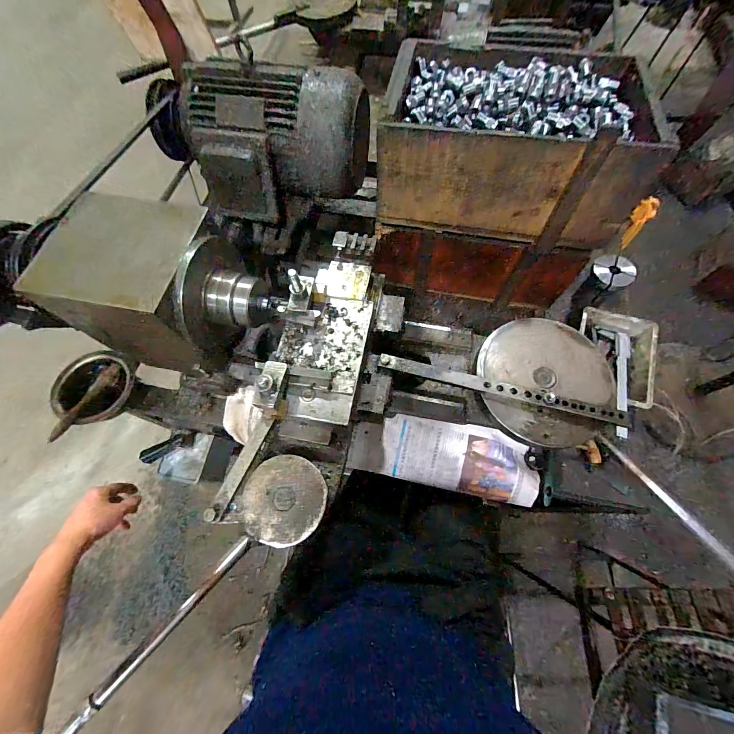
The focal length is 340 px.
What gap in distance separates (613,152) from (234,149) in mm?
519

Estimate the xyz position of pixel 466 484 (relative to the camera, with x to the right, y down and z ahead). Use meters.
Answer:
(0.160, 0.189, 0.539)

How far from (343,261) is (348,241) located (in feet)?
0.105

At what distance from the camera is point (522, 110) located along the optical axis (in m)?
0.432

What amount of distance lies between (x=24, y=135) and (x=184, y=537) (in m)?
1.213

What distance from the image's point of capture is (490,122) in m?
0.429

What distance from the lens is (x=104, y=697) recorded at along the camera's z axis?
0.343 meters

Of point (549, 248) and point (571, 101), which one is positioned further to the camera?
point (549, 248)

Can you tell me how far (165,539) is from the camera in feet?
3.937

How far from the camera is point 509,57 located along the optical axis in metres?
0.493

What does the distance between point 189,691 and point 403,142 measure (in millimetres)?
1541

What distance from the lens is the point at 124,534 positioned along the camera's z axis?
3.928 feet

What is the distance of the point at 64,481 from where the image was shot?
1255mm

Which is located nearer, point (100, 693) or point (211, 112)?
point (100, 693)

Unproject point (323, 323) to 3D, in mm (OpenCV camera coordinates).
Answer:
(-59, -58, 452)

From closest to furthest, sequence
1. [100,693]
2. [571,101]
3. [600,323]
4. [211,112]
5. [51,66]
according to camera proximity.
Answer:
1. [100,693]
2. [571,101]
3. [211,112]
4. [600,323]
5. [51,66]

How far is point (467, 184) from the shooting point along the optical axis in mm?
464

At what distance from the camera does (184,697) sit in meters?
1.023

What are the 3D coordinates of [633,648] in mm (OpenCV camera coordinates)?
(402, 425, 506)

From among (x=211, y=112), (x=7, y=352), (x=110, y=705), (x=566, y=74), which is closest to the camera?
(x=566, y=74)

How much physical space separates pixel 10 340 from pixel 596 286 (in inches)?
67.57

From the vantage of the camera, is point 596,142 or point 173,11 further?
point 173,11

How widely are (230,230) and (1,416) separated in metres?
1.256
